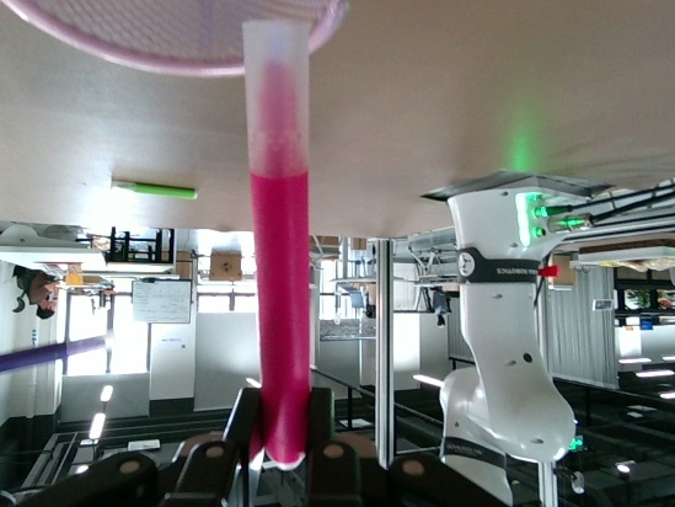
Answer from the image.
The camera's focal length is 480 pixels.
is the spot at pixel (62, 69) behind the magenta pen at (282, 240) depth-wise yes
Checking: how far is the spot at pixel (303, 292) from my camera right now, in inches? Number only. 5
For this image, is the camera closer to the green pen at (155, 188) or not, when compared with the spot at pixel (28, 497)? no
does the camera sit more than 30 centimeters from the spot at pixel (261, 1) no
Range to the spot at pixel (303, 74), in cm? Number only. 10
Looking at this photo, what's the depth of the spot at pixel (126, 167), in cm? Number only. 62
